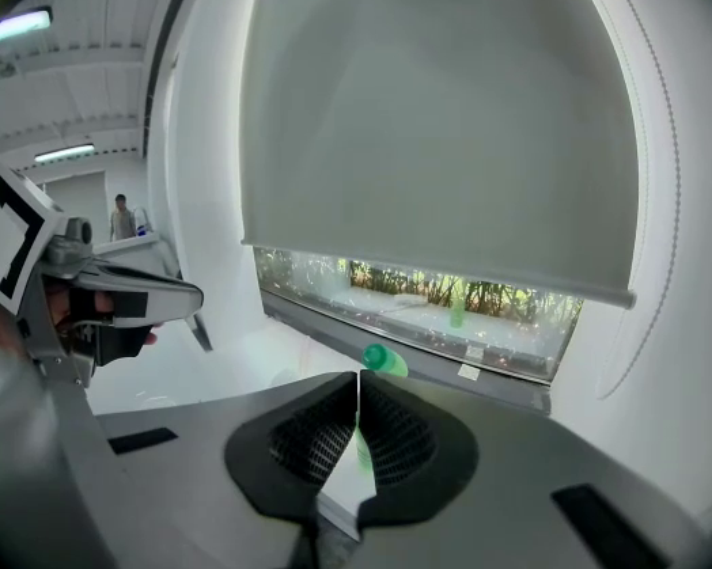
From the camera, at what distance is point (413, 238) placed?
25.3cm

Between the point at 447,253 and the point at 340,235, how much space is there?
17.2cm

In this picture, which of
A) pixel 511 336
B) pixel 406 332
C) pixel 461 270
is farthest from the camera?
pixel 406 332

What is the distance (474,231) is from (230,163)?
648mm

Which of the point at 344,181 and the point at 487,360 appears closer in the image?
the point at 344,181

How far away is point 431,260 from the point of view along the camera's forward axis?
0.25 meters

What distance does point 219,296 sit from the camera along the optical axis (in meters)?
0.58

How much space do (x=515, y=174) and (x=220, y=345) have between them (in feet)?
2.73

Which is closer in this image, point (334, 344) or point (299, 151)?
point (299, 151)

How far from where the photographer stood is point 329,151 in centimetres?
28.9

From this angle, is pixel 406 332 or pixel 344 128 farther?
pixel 406 332

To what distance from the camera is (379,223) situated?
0.28 metres

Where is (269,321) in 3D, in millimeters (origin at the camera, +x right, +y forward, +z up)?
(-331, 754, -144)

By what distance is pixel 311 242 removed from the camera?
375 mm

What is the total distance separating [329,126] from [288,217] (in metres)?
0.20

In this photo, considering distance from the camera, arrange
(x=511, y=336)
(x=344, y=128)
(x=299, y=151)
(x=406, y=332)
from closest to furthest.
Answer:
(x=344, y=128) < (x=299, y=151) < (x=511, y=336) < (x=406, y=332)

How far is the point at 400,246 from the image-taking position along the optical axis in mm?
268

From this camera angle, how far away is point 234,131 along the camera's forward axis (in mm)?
455

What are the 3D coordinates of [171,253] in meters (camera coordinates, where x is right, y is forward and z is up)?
(-1.384, 1.222, 0.210)

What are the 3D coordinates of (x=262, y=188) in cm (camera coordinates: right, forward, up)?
(-22.3, 43.3, 22.8)

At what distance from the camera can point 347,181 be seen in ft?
0.94

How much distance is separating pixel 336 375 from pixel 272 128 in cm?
49.5

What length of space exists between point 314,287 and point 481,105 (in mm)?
789
